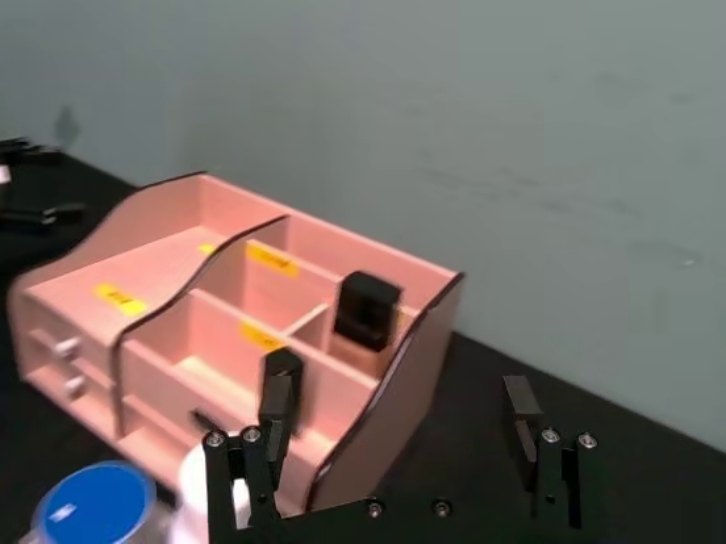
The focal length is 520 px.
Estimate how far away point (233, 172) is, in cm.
68.7
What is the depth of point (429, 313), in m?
0.341
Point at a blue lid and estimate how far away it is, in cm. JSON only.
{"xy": [87, 505], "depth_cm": 27.0}
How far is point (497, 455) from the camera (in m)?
0.414
